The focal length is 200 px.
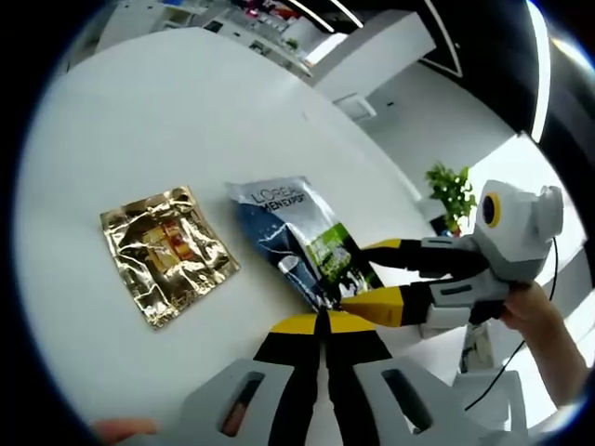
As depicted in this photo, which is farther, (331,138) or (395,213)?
(395,213)

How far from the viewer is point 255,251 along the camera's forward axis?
0.401ft

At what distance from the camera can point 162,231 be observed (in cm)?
8.1

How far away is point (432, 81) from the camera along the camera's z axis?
2106mm

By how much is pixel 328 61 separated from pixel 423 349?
2.924 m

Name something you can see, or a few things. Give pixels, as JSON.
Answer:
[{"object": "smooth white round bench", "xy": [138, 121]}]

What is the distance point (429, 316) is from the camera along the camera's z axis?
0.110 meters

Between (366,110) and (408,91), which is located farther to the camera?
(408,91)

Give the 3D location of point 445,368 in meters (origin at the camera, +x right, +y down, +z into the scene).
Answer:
(0.241, 0.263, 0.237)

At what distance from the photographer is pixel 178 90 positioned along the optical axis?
13.5 cm

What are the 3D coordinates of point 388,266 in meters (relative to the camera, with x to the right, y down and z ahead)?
(0.074, 0.040, 0.193)

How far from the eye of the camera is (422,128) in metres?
2.318

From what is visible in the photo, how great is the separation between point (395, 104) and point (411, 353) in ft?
11.082

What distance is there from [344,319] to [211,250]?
3.20 inches

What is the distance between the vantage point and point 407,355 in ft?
0.581

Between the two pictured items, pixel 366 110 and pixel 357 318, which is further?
pixel 366 110

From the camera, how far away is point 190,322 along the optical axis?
7.1 cm

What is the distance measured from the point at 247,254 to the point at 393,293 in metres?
0.103
